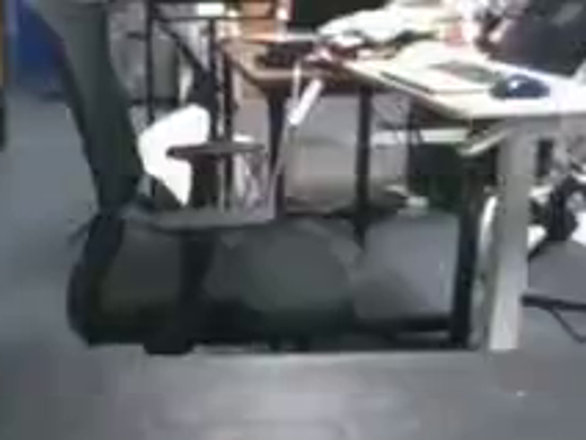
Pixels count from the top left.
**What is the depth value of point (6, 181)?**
178.3 in.

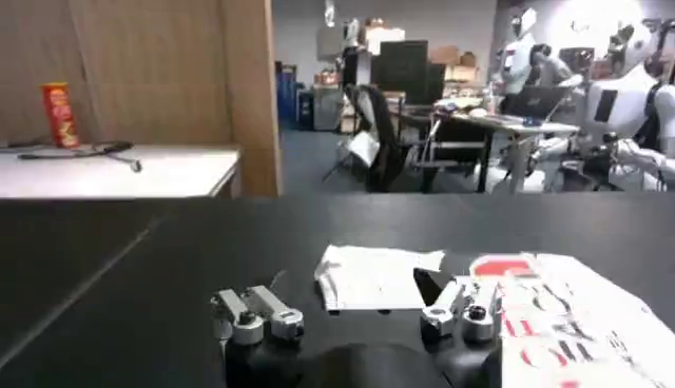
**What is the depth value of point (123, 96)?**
52.6 in.

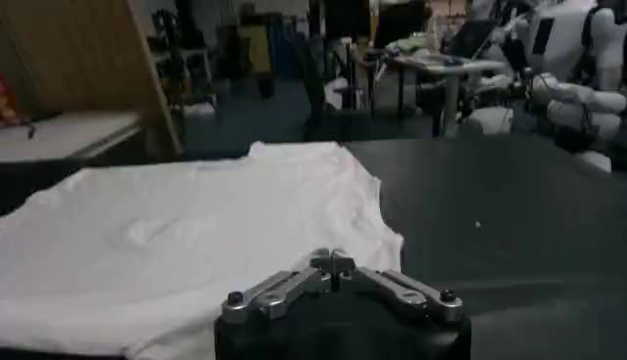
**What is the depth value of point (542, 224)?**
15.9 in.

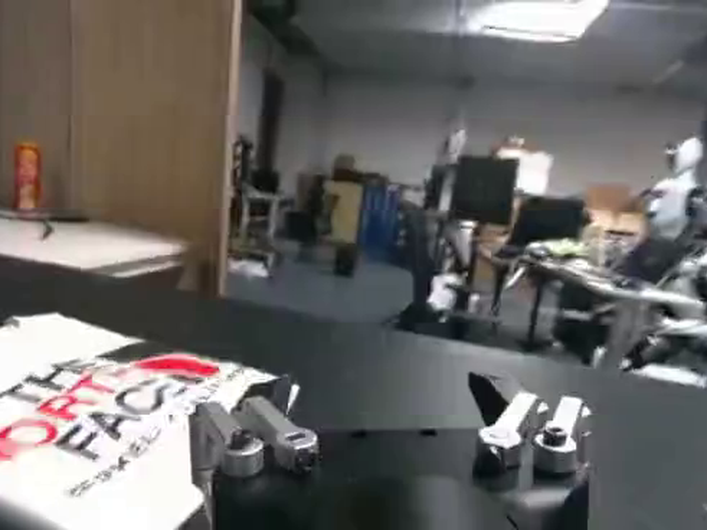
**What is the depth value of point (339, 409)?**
17.2 in.

